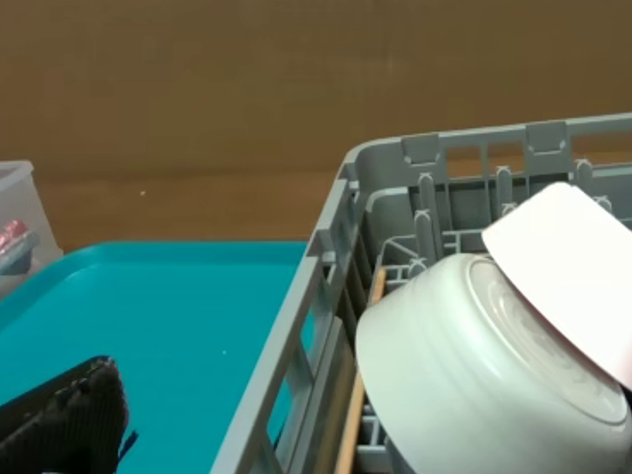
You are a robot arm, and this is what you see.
fingers to the bowls located at (478, 375) forward along the gripper's pointing direction (cm): 7.1
the bowls located at (478, 375) left-right offset from the fingertips (cm; positive means right): 3.0
